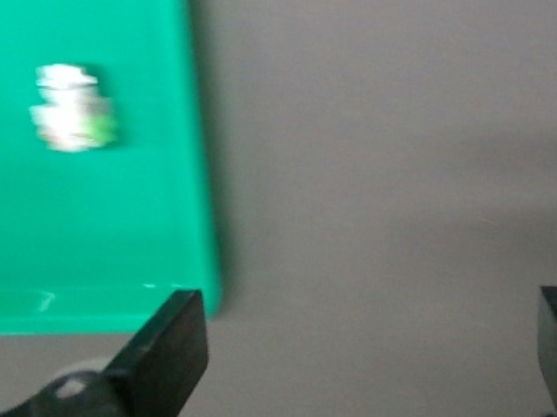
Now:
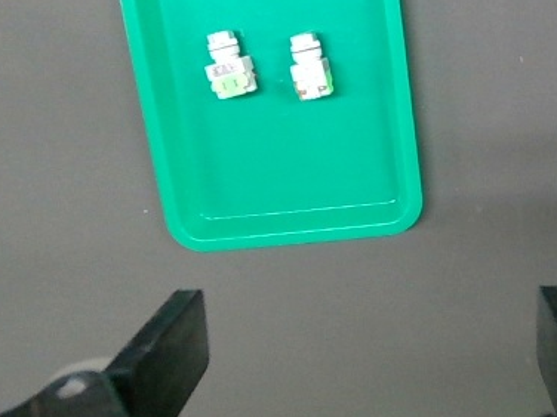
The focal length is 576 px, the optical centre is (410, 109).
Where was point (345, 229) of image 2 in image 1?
[119, 320]
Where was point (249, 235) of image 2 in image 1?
[0, 318]
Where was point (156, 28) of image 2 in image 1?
out of view
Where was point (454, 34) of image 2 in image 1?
[266, 77]
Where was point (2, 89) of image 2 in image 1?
out of view
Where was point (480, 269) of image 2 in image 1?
[301, 377]
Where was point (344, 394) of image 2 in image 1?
out of view
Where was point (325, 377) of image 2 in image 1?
out of view
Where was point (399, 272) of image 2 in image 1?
hidden
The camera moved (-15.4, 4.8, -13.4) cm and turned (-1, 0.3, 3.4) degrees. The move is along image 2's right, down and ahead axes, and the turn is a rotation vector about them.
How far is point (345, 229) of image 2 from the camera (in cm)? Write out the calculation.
In image 1: (119, 320)
Lens distortion: small
Without the rotation = (119, 320) rotated by (1, -0.3, -3.4) degrees = (130, 326)
Parallax in x = 130 - 345 = -215 px
Pixels from centre = 130 - 410 = -280 px
Depth = (focal length · move right - pixels from centre · move ahead) / parallax = (576 · (-15.4) - (-280) · (-13.4)) / (-215) = (-8870.4 - 3752) / (-215) = -12622.4 / (-215) = 58.7 cm
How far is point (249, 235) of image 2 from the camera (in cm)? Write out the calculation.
In image 1: (0, 318)
Lens distortion: small
Without the rotation = (0, 318) rotated by (1, -0.3, -3.4) degrees = (11, 331)
Parallax in x = 11 - 249 = -238 px
Pixels from centre = 11 - 410 = -399 px
Depth = (focal length · move right - pixels from centre · move ahead) / parallax = (576 · (-15.4) - (-399) · (-13.4)) / (-238) = (-8870.4 - 5346.6) / (-238) = -14217 / (-238) = 59.7 cm
